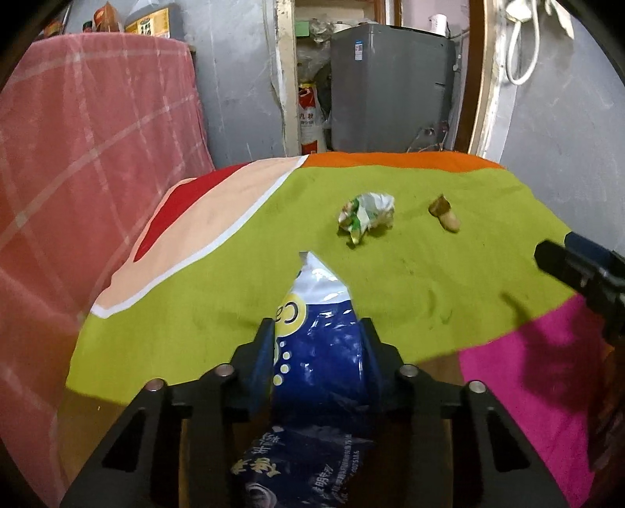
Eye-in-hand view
**The colourful tablecloth seen at column 234, row 274 — depth?
A) 9.5 cm
B) 21.9 cm
C) 6.2 cm
D) 14.4 cm**
D)

**Please report the distance between the lens and pixel column 245, row 79.
A) 6.4 cm
B) 12.2 cm
C) 23.4 cm
D) 44.9 cm**
D)

**Would you say the grey appliance seen at column 391, row 86 lies more than 40 cm from where the camera is?
A) No
B) Yes**
B)

**Work out whether pixel column 312, row 414 or pixel column 138, row 271 is the more distant one.
A) pixel column 312, row 414
B) pixel column 138, row 271**
B)

**How much distance lies between the colourful tablecloth seen at column 234, row 274 and the grey appliance seen at column 391, row 86, point to point?
A) 226.8 cm
B) 51.5 cm
C) 108.1 cm**
C)

**Which sits closer to the camera, pixel column 424, row 267 or pixel column 183, row 311, in this frame?
A) pixel column 183, row 311
B) pixel column 424, row 267**
A)

